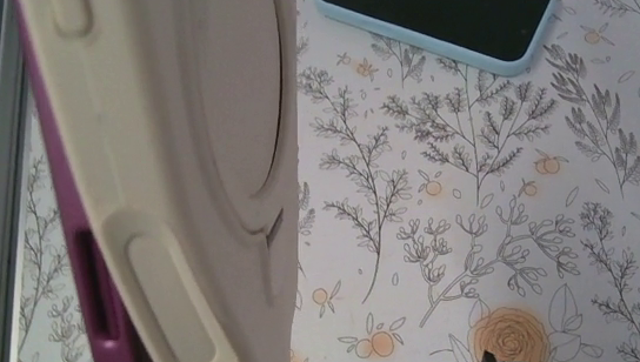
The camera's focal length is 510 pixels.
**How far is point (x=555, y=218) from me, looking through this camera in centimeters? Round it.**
27

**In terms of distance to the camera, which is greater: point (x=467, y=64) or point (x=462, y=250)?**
point (x=467, y=64)

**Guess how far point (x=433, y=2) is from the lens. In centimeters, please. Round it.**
33

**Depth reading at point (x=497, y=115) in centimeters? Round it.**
30

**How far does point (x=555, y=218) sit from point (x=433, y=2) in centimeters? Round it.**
16

